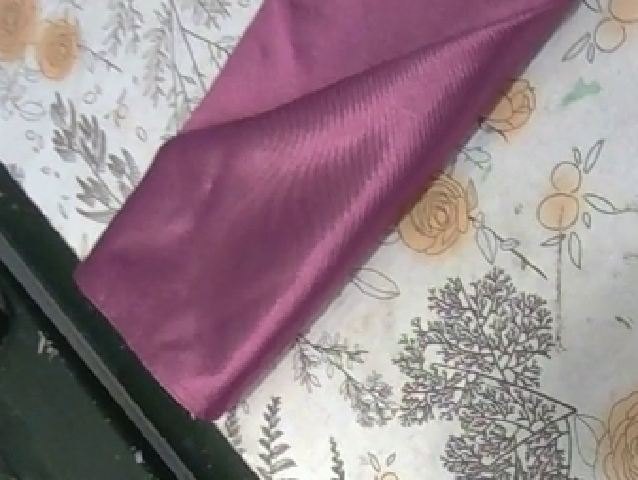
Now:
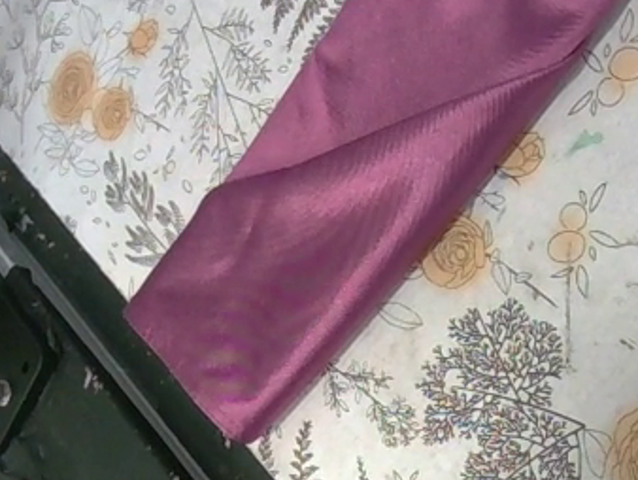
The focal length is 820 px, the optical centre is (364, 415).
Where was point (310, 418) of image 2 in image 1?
[279, 393]
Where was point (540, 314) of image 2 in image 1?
[528, 286]
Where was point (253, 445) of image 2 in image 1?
[219, 421]
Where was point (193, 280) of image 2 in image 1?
[149, 242]
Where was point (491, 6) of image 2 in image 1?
out of view
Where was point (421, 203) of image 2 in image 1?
[398, 160]
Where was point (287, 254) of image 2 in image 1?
[251, 215]
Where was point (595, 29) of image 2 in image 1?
out of view
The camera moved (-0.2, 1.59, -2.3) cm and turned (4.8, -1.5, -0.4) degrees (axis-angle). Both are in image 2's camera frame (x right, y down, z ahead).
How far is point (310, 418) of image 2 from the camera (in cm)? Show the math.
Match in image 1: (279, 393)
Lens distortion: small
Without the rotation = (279, 393) rotated by (-4.8, 1.5, 0.4) degrees = (300, 461)
Shift in y = 461 − 418 = 43 px
Pixels from centre = 461 − 415 = 46 px
Depth = (focal length × move down − pixels from centre × move ahead) ÷ shift = (820 × 1.59 − 46 × (-2.3)) ÷ 43 = (1303.8 − (-105.8)) ÷ 43 = 1409.6 ÷ 43 = 32.8 cm
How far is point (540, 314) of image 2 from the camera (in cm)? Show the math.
Match in image 1: (528, 286)
Lens distortion: small
Without the rotation = (528, 286) rotated by (-4.8, 1.5, 0.4) degrees = (549, 356)
Shift in y = 356 − 314 = 42 px
Pixels from centre = 356 − 415 = -59 px
Depth = (focal length × move down − pixels from centre × move ahead) ÷ shift = (820 × 1.59 − (-59) × (-2.3)) ÷ 42 = (1303.8 − 135.7) ÷ 42 = 1168.1 ÷ 42 = 27.8 cm
